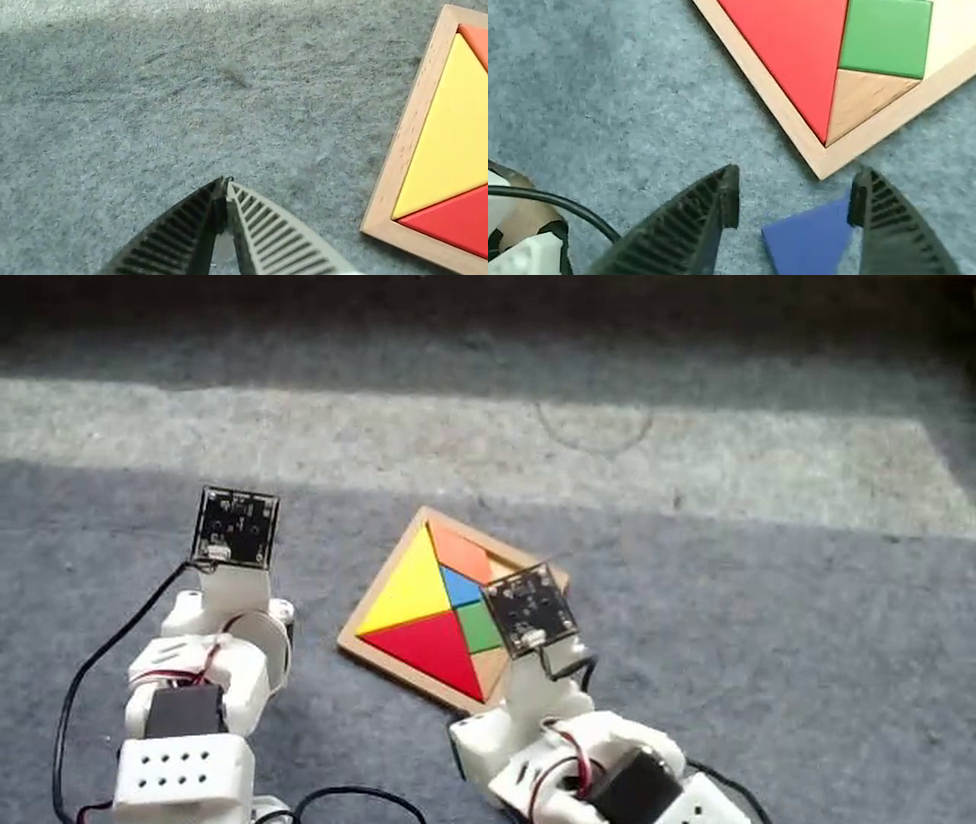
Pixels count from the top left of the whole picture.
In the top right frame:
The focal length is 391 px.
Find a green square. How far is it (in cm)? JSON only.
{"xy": [885, 36], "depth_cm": 16.7}
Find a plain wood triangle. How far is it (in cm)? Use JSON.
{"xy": [863, 99], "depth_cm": 16.4}
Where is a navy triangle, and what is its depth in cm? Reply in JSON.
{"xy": [806, 251], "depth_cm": 16.0}
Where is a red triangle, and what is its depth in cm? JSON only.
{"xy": [790, 37], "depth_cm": 17.6}
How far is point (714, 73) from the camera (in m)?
0.189
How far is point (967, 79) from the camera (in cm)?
16.4
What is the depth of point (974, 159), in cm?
16.0
